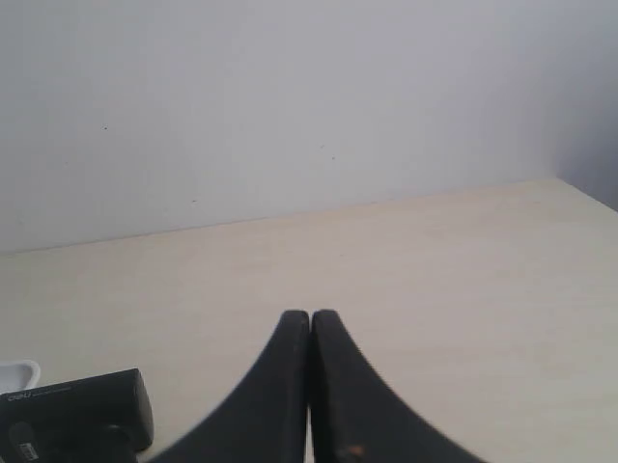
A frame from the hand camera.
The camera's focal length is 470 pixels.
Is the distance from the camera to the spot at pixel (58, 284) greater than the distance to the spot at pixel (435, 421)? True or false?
True.
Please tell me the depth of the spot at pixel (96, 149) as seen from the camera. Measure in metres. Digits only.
0.636
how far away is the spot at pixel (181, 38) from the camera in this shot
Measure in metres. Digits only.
0.576
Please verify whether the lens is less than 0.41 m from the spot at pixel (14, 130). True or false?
False.
